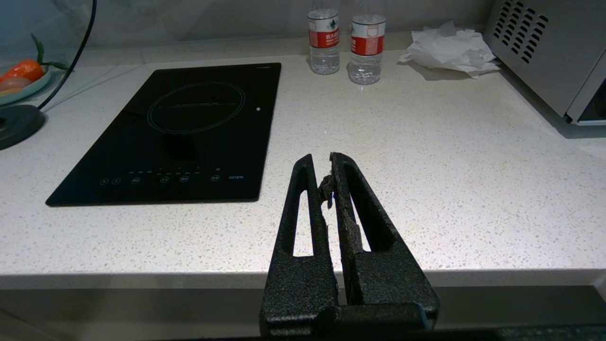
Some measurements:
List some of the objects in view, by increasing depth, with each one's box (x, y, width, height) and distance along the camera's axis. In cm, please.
1. silver microwave oven: [484, 0, 122, 126], 46.7 cm
2. black induction cooktop: [46, 63, 235, 143], 52.0 cm
3. clear plastic water bottle: [349, 0, 37, 85], 54.3 cm
4. black round lamp base: [0, 105, 46, 45], 55.6 cm
5. clear plastic water bottle: [308, 0, 32, 75], 58.4 cm
6. crumpled white paper: [399, 20, 100, 59], 63.9 cm
7. plate: [0, 66, 52, 39], 66.4 cm
8. orange vegetable: [0, 59, 44, 23], 68.0 cm

